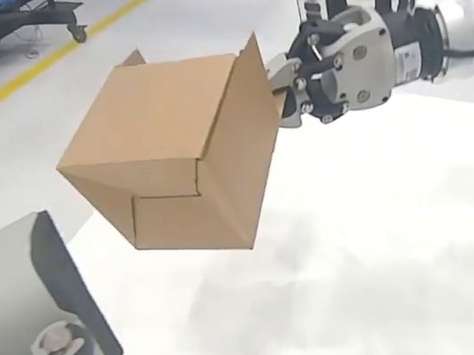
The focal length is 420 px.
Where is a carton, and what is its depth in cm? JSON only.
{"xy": [169, 162], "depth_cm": 19.1}
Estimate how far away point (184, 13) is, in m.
2.607
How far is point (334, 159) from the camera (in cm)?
56.7
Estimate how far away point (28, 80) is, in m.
2.062
